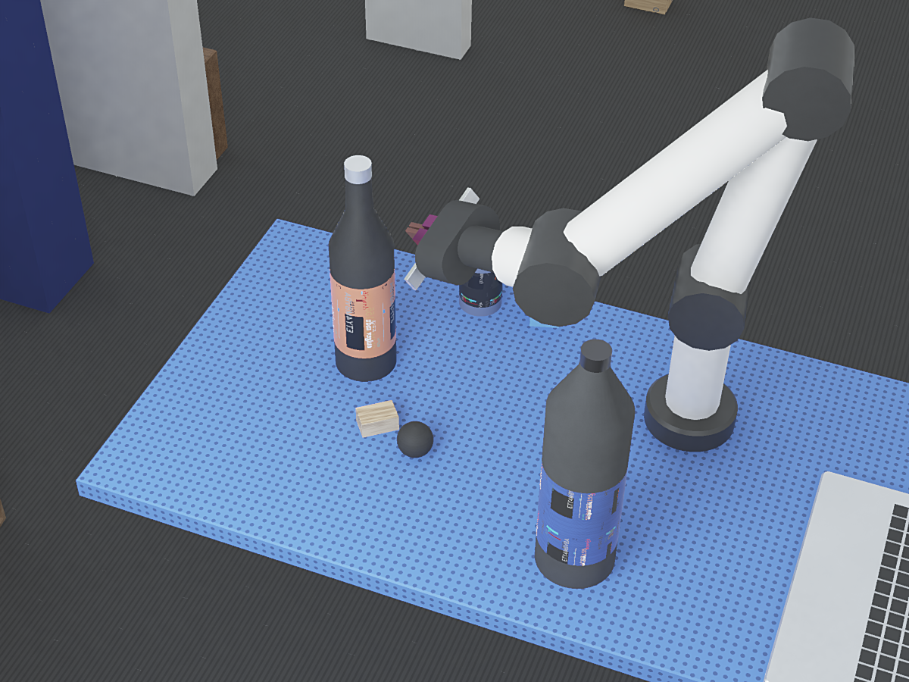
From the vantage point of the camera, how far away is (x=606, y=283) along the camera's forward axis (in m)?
3.32

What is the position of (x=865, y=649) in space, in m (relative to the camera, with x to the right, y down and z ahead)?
(0.421, 0.315, 1.512)

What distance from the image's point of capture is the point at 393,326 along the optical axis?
177.5 cm

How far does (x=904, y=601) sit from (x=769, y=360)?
15.22 inches

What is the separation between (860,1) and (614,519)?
311.3cm

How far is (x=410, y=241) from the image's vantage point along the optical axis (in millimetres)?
3424

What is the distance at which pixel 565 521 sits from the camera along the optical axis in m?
1.51

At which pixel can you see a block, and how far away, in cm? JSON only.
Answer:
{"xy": [377, 418], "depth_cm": 172.7}

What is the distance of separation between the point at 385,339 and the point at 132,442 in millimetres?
321

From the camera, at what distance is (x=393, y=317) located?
1.77m

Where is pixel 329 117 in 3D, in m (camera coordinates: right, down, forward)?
(-0.321, -0.572, 3.784)

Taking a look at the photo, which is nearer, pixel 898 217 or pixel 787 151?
pixel 787 151

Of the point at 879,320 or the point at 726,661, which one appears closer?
the point at 726,661

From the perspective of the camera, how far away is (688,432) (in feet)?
5.58

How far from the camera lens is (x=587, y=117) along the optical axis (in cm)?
379.9

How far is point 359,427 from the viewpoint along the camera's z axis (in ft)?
5.71

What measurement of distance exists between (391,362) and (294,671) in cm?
95.5
